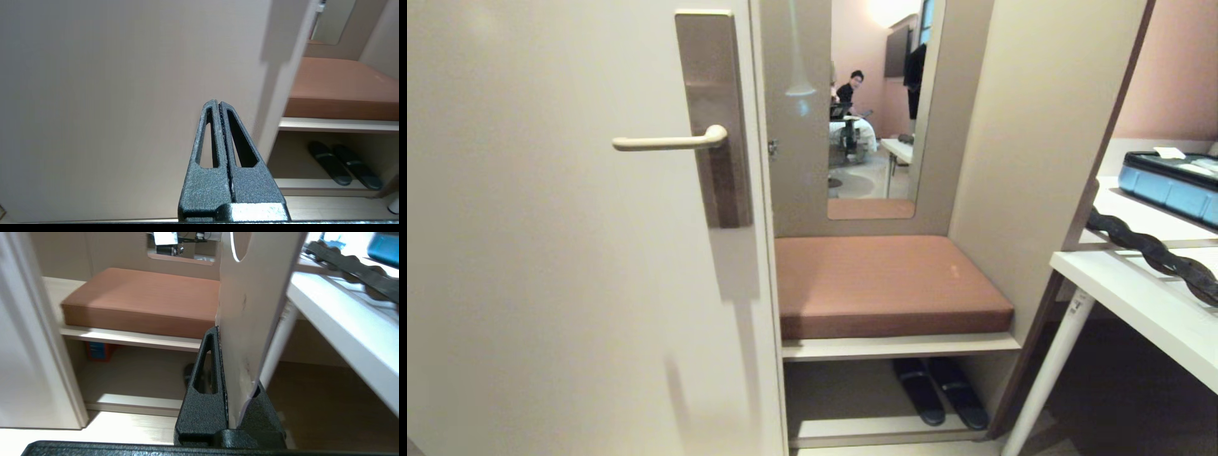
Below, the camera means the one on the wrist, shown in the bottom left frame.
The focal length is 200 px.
distance camera the surface at (385, 421)
Answer in inches. Number only. -> 44.1
How far away from the viewer does the surface at (302, 337) sit? Answer in inches. Number only. -> 50.3
Estimate the camera's range to the surface at (114, 303). Answer in inches. Number only. -> 27.7
